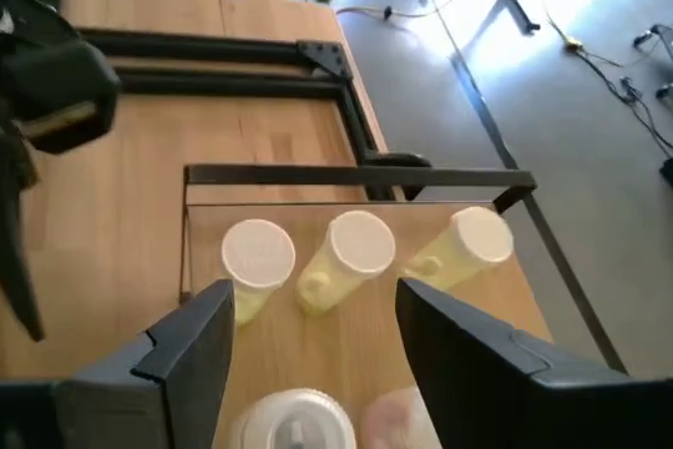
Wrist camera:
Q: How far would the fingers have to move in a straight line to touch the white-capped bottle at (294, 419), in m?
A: 0.045m.
